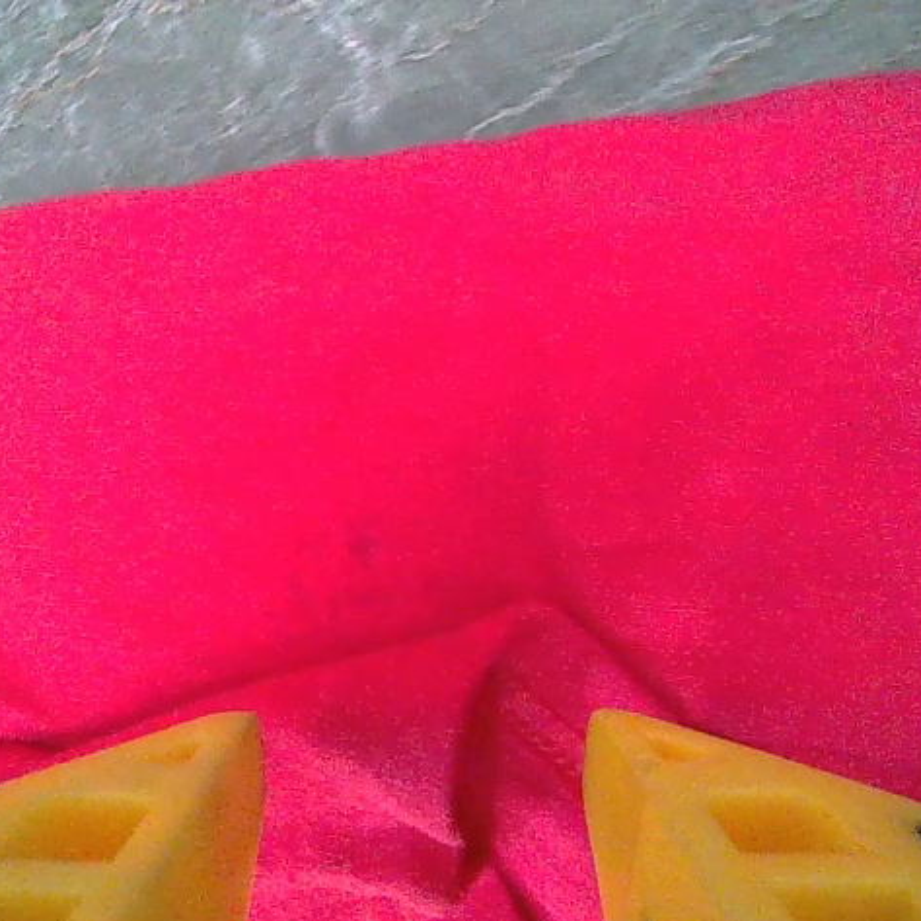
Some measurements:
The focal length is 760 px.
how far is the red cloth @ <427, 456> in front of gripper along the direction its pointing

3.9 cm

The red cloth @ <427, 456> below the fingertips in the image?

no

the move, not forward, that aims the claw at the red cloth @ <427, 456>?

0.1 cm right, 2.1 cm up

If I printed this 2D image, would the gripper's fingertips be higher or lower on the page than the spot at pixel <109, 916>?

higher

